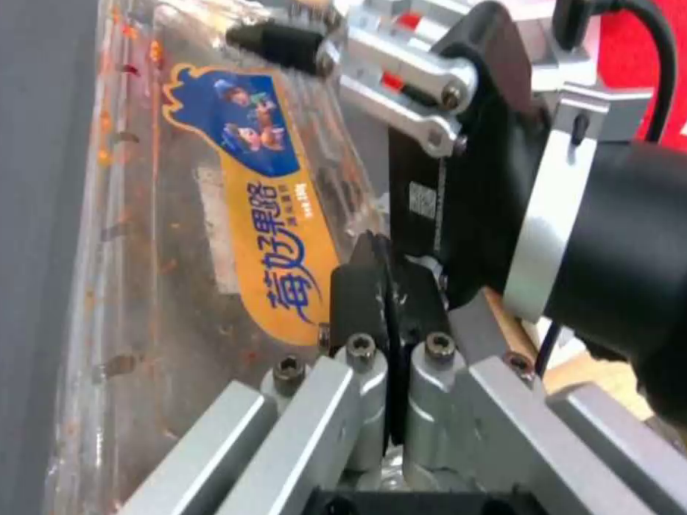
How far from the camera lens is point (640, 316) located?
94 mm

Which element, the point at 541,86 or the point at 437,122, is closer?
the point at 437,122

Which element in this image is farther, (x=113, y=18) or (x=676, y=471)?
(x=113, y=18)

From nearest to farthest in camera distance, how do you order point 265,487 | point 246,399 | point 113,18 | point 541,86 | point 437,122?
point 265,487 → point 246,399 → point 437,122 → point 541,86 → point 113,18

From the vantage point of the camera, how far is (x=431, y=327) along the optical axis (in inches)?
4.01

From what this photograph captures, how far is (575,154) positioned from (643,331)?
4.0 cm

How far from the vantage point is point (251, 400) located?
0.266 feet

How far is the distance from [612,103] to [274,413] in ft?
0.343

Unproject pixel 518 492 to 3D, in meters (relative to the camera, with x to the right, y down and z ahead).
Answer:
(0.034, 0.034, 0.069)

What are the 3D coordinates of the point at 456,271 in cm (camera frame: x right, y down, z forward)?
(4.3, 0.4, 13.8)

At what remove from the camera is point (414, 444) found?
0.097m

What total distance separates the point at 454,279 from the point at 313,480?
0.303 feet

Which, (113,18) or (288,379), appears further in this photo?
(113,18)

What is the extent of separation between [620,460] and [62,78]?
24.7 centimetres

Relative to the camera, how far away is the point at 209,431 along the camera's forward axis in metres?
0.074

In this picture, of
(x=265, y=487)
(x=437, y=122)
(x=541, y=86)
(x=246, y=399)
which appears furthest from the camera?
(x=541, y=86)

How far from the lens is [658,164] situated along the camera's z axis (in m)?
0.095

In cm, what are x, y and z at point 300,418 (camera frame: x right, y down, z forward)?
(-0.9, 2.5, 7.3)

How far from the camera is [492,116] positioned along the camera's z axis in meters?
0.100

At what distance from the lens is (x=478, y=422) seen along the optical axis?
7.9cm

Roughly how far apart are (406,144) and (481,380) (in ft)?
0.224

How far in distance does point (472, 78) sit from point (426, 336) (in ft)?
0.175

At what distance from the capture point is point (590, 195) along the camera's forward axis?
0.096m
